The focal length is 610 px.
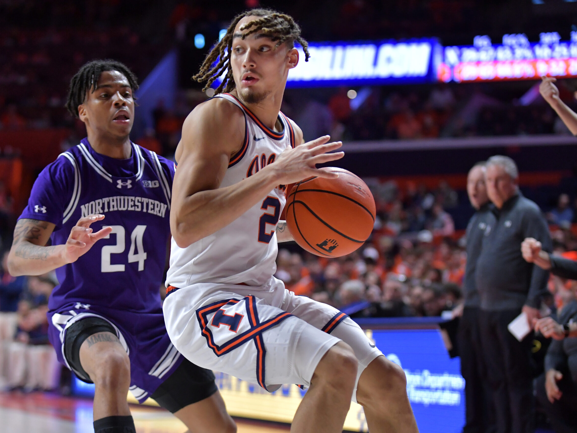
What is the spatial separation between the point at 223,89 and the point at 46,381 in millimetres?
7244

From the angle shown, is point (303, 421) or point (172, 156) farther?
point (172, 156)

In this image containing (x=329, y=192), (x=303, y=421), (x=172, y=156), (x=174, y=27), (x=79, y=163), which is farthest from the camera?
(x=174, y=27)

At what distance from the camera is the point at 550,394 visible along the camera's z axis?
4451 millimetres

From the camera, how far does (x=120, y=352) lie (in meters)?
2.66

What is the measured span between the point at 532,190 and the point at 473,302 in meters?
9.99

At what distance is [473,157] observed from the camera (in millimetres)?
16202

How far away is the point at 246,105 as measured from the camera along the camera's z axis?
8.47 feet

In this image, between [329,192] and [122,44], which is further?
[122,44]

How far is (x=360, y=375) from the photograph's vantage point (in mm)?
2413

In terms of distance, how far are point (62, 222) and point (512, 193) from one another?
351 cm

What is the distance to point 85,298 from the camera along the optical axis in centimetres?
304

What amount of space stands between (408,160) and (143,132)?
727 cm

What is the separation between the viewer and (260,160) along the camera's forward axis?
255 centimetres

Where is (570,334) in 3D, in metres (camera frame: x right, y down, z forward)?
(1.93, 0.81, 4.21)

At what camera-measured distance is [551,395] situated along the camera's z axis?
4.45 meters

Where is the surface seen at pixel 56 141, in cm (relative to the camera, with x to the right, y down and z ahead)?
(-622, -201, 1632)

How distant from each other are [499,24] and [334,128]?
485 centimetres

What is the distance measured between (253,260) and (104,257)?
955 mm

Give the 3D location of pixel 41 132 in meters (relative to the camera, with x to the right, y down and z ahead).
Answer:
(-6.69, -2.29, 16.52)

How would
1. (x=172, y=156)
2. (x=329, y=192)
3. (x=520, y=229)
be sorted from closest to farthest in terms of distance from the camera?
(x=329, y=192) < (x=520, y=229) < (x=172, y=156)

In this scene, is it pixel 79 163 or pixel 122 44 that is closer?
pixel 79 163

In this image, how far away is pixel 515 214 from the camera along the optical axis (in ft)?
15.8
